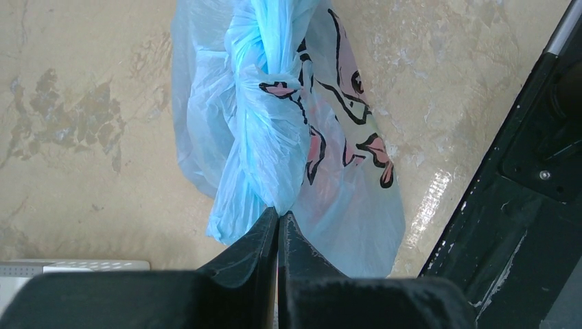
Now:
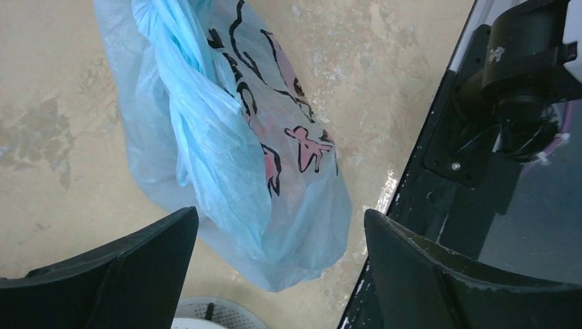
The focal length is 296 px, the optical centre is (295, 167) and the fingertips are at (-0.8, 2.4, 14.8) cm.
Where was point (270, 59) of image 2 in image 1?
[329, 47]
